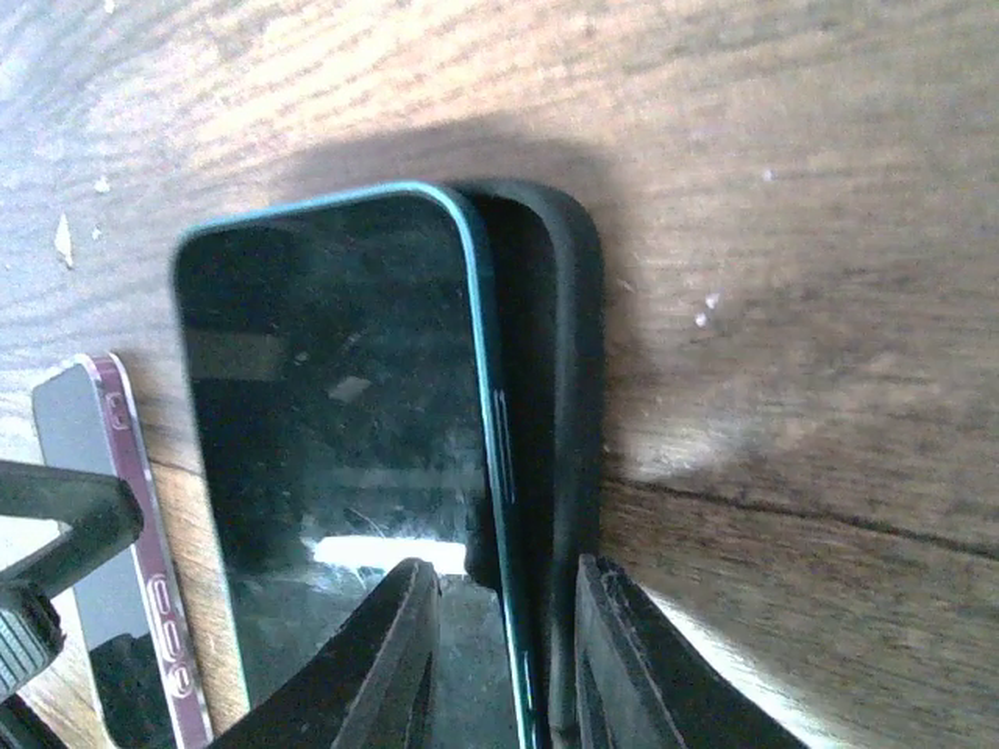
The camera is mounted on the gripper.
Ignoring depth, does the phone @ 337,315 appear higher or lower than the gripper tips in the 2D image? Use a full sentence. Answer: In the 2D image, the phone @ 337,315 appears higher than the gripper tips.
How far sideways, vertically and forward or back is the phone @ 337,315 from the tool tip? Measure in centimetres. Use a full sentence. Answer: Reaching the phone @ 337,315 means the fingers travel 3.1 centimeters to the left, 3.4 centimeters up and 3.3 centimeters forward.
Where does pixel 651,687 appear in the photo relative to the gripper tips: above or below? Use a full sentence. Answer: Pixel 651,687 appears below the gripper tips in the photo.
